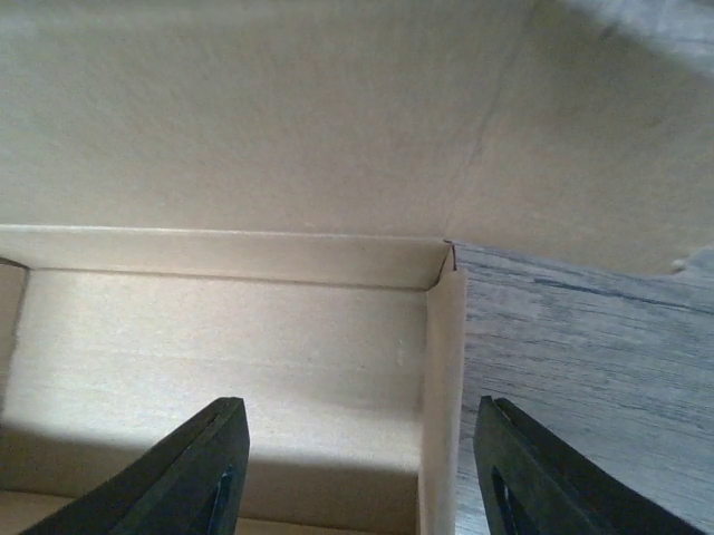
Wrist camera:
Q: How much lateral travel brings the tool tip in line with the box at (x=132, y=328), in cm?
A: 10 to the left
Q: After a 6 cm push forward along its pointing axis, is the end effector still shy of the box?
A: Yes.
